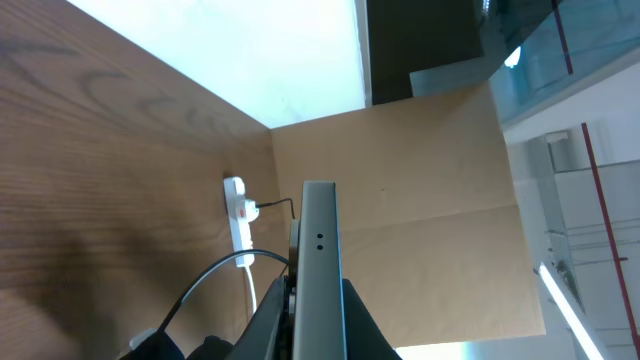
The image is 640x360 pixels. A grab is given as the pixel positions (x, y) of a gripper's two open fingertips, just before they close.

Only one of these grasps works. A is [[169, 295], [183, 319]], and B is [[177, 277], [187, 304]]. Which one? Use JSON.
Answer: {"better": "B", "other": "off_balance"}

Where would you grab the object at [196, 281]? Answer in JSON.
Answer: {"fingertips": [[183, 277], [192, 295]]}

